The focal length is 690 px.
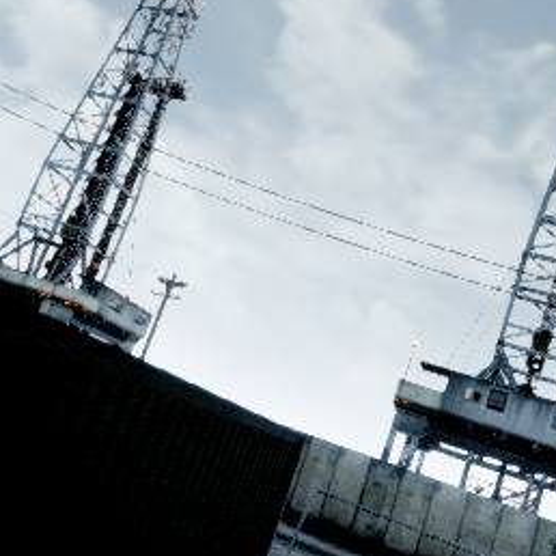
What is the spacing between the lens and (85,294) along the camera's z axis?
4078 centimetres

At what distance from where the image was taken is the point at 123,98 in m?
49.4

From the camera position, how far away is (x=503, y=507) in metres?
24.3

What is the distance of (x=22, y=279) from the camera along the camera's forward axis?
4213cm

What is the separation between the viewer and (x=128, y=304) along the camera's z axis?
45645 millimetres

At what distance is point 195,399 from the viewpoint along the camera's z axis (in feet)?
20.7

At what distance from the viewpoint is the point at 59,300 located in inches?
1618

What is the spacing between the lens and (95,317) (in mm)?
42393
